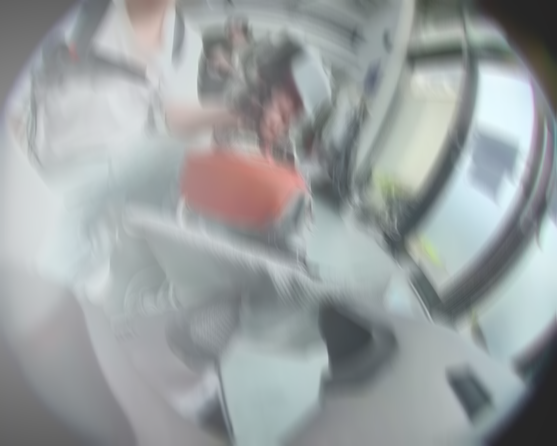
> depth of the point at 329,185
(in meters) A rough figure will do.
1.5 m
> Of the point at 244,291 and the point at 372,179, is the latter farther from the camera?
yes
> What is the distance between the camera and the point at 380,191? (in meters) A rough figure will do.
1.4 m
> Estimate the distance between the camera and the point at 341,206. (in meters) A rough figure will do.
1.4 m
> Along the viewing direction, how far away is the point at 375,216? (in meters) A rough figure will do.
1.2 m
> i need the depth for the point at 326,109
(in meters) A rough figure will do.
1.3 m
